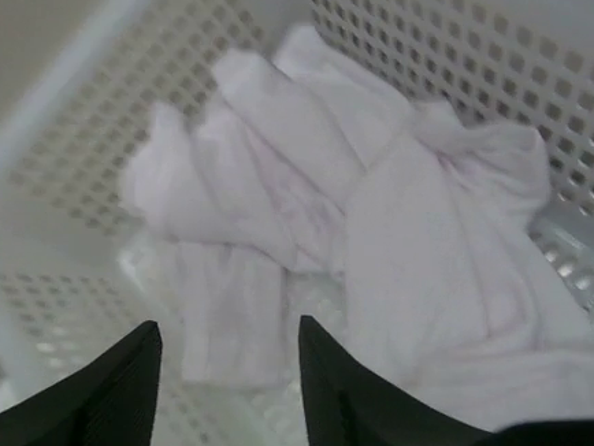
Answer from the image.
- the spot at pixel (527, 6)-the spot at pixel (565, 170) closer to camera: spot at pixel (527, 6)
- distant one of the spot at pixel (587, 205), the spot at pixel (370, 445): spot at pixel (587, 205)
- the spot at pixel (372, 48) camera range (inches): 11.9
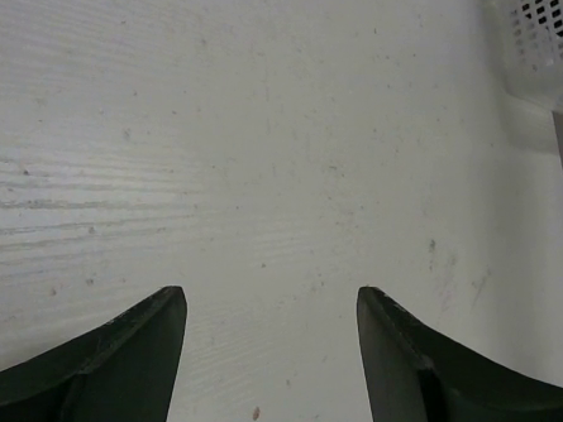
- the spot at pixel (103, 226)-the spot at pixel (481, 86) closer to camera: spot at pixel (103, 226)
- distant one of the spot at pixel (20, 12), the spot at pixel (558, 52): spot at pixel (558, 52)
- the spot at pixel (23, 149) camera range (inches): 6.8
